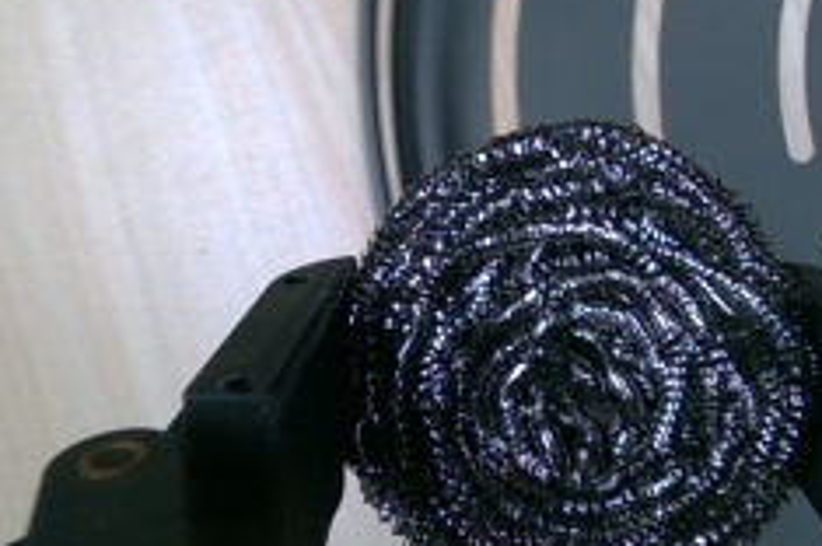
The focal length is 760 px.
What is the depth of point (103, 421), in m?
0.234
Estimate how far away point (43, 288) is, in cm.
23.5
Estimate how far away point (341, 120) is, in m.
0.225
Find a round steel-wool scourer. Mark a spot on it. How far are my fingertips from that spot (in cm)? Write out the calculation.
Where the fingertips would meet: pixel (548, 299), depth ≈ 11.2 cm
Round steel-wool scourer: pixel (585, 355), depth ≈ 7.2 cm
Ahead = object depth - fingertip depth = 7.2 - 11.2 = -4.0 cm
Right of the fingertips ≈ 0.0 cm
Down from the fingertips ≈ 0.3 cm
Straight-line distance = sqrt(ahead^2 + right^2 + down^2) = sqrt((-4.0)^2 + 0.0^2 + 0.3^2) = 4.0 cm
